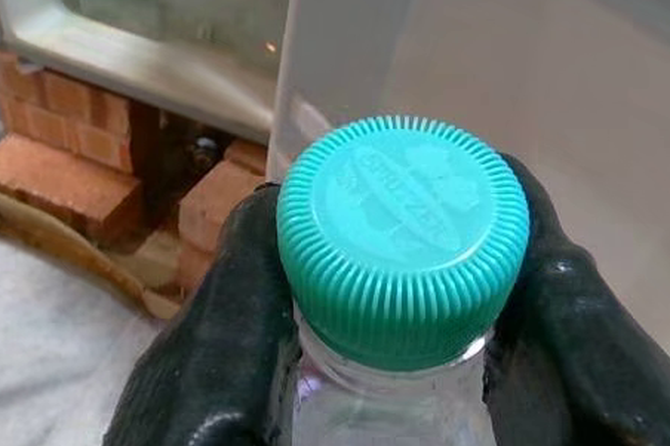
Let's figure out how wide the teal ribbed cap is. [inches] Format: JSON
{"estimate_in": 1.1}
